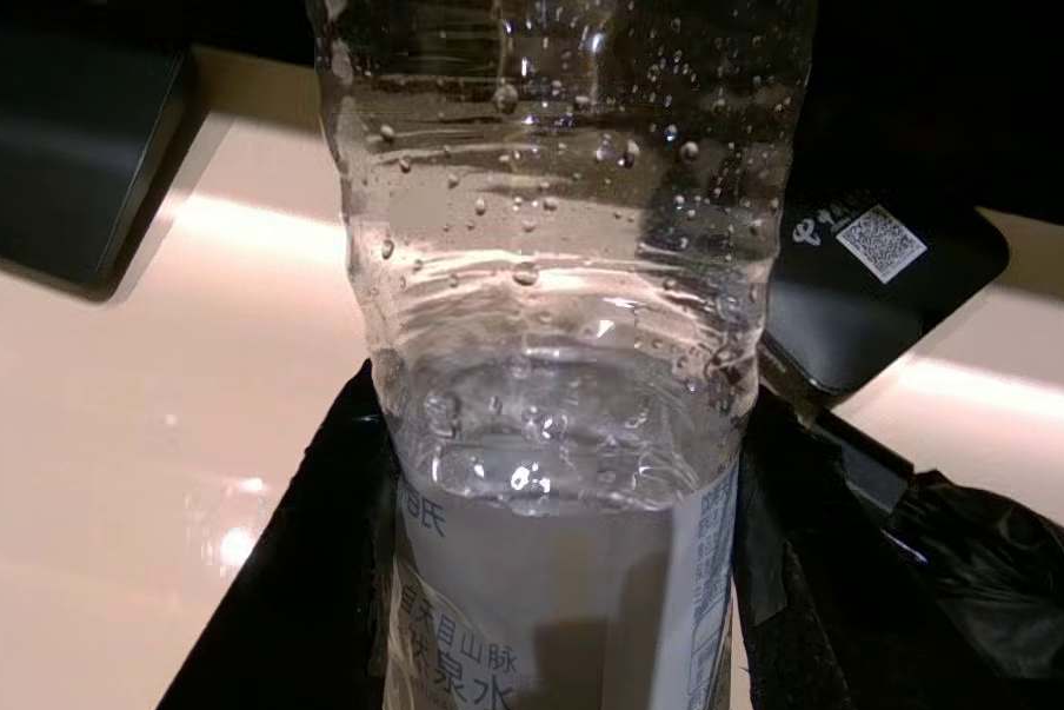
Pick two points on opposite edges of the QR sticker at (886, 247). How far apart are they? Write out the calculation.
Real size: about 2.3 cm
Edge pixels: (857, 218), (906, 267)
Apparent size = sqrt((906 - 857)^2 + (267 - 218)^2) = 69 px
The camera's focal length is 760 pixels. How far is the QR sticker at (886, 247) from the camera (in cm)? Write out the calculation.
Distance = focal length * real size / apparent size = 760 * 2.3 / 69 = 25.3 cm
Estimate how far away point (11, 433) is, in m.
0.269
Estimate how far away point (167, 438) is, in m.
0.271
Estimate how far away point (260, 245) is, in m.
0.290
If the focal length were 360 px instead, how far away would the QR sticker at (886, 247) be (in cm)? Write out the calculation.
Distance = focal length * real size / apparent size = 360 * 2.3 / 69 = 12.0 cm
